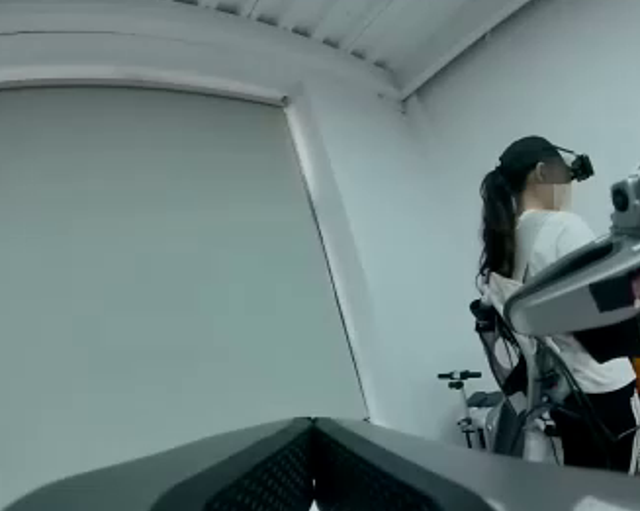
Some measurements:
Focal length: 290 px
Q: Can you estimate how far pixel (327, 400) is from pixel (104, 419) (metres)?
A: ~0.94 meters.
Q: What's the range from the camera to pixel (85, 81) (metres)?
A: ~1.09 meters.
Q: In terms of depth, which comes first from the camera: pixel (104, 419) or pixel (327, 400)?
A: Pixel (104, 419).
